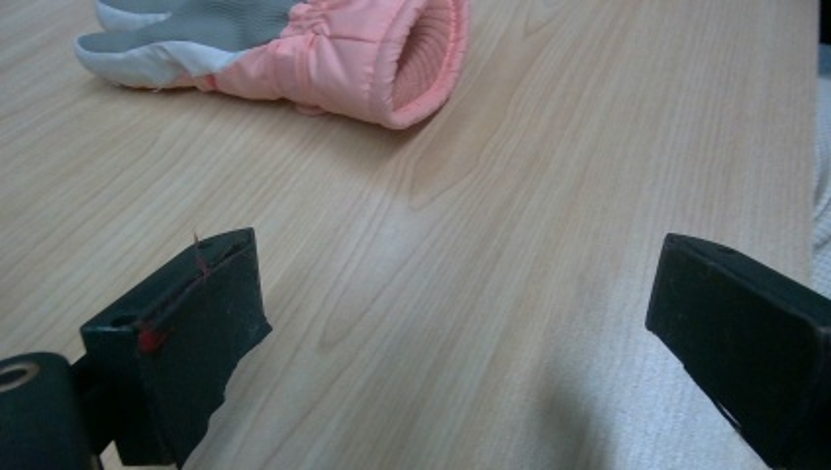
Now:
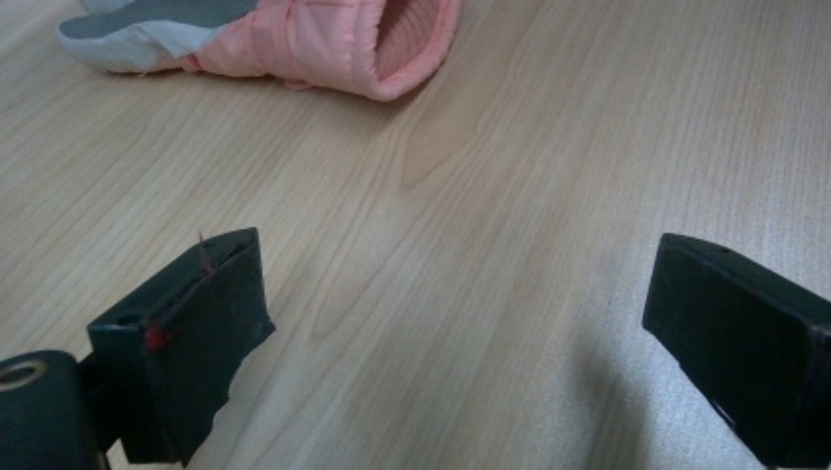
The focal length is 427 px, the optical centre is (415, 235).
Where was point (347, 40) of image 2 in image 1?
[367, 71]
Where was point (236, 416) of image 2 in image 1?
[241, 420]
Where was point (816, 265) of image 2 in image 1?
hidden
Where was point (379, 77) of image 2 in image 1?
[393, 107]
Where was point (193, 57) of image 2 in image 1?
[210, 78]
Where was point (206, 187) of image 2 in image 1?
[217, 199]
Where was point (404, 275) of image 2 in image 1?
[411, 290]
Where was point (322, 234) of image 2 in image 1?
[331, 248]
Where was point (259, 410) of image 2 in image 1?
[266, 415]
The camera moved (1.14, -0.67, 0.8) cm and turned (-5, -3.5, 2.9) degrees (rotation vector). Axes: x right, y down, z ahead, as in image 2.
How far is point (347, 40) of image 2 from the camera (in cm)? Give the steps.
In image 1: (367, 71)
Lens distortion: small
Without the rotation = (367, 71) rotated by (5, 3.5, -2.9) degrees = (382, 30)
Shift in x = 382 − 347 = 35 px
Pixels from centre = 382 − 415 = -33 px
Depth = (focal length × move right − pixels from centre × move ahead) ÷ shift = (427 × 1.14 − (-33) × 0.8) ÷ 35 = (486.78 − (-26.4)) ÷ 35 = 513.18 ÷ 35 = 14.7 cm
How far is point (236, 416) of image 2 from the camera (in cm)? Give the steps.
In image 1: (241, 420)
Lens distortion: small
Without the rotation = (241, 420) rotated by (5, 3.5, -2.9) degrees = (284, 381)
Shift in x = 284 − 236 = 48 px
Pixels from centre = 284 − 415 = -131 px
Depth = (focal length × move right − pixels from centre × move ahead) ÷ shift = (427 × 1.14 − (-131) × 0.8) ÷ 48 = (486.78 − (-104.8)) ÷ 48 = 591.58 ÷ 48 = 12.3 cm
